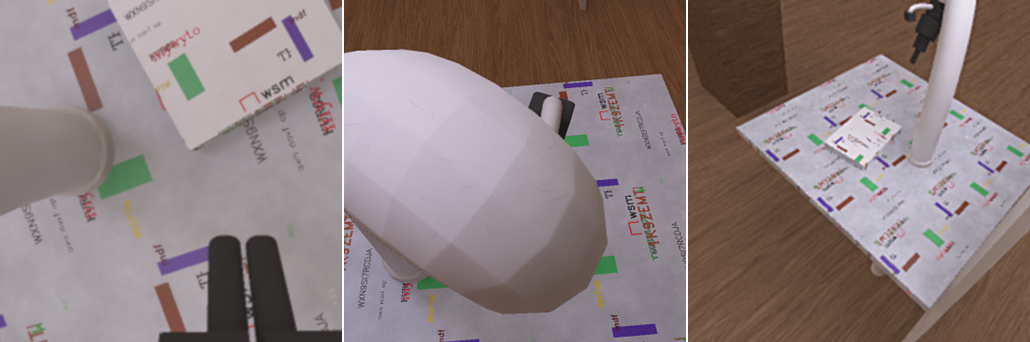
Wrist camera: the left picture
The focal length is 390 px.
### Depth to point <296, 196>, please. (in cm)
35.0 cm

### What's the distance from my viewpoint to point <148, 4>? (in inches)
13.8 in

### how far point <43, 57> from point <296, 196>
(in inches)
11.4 in

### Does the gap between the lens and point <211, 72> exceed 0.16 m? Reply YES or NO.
YES

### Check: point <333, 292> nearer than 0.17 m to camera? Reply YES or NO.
NO

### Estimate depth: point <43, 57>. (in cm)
41.7 cm

